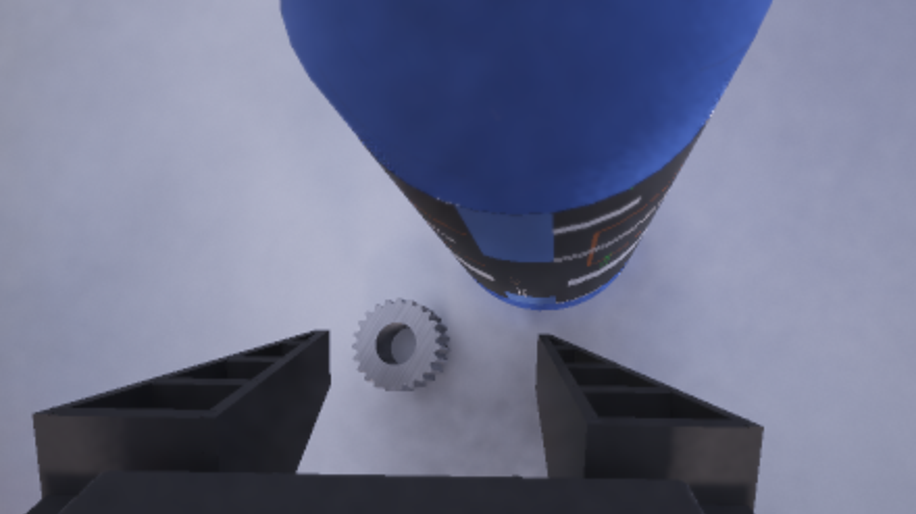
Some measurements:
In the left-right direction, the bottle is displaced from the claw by 1.6 cm to the right.
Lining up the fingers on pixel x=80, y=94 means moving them 15.0 cm to the left and 7.3 cm up.
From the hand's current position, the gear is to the left.
